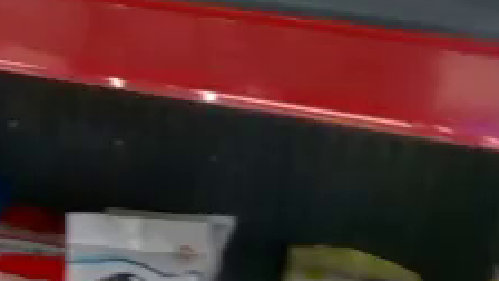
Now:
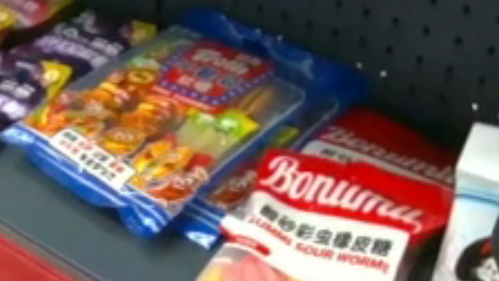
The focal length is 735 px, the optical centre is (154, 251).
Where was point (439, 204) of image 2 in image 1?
[58, 269]
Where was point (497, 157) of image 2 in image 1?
[87, 231]
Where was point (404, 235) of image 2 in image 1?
out of view
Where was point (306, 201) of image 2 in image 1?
out of view
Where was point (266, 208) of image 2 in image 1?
out of view
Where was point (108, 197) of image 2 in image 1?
out of view
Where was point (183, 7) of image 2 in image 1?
out of view
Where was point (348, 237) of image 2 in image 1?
out of view
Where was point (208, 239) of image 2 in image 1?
out of view
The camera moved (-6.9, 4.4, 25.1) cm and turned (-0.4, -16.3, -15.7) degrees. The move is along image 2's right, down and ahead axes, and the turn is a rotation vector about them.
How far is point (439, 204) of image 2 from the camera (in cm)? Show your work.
Match in image 1: (58, 269)
Lens distortion: small
Corrected for the turn = (58, 269) rotated by (0.4, 16.3, 15.7) degrees = (265, 266)
Shift in x = 265 - 439 = -174 px
Pixels from centre = 265 - 154 = 111 px
Depth = (focal length * move right - pixels from centre * move ahead) / shift = (735 * (-6.9) - 111 * 25.1) / (-174) = (-5071.5 - 2786.1) / (-174) = -7857.6 / (-174) = 45.2 cm
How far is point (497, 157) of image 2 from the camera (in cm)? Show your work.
Match in image 1: (87, 231)
Lens distortion: small
Corrected for the turn = (87, 231) rotated by (0.4, 16.3, 15.7) degrees = (304, 237)
Shift in x = 304 - 497 = -193 px
Pixels from centre = 304 - 154 = 150 px
Depth = (focal length * move right - pixels from centre * move ahead) / shift = (735 * (-6.9) - 150 * 25.1) / (-193) = (-5071.5 - 3765) / (-193) = -8836.5 / (-193) = 45.8 cm
